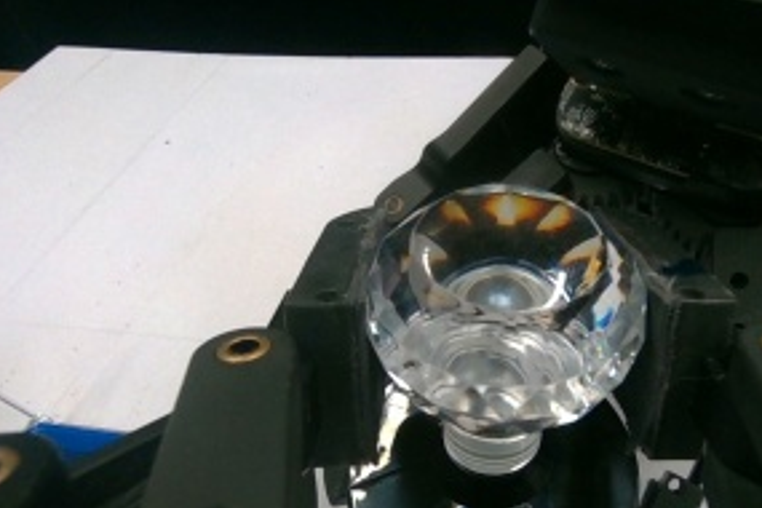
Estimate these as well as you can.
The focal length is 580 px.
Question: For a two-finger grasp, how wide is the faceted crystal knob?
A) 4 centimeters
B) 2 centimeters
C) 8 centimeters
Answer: A

